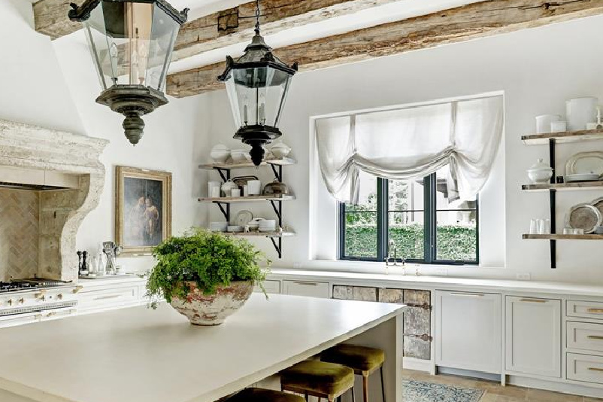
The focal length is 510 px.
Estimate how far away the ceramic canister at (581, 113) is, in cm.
434.0
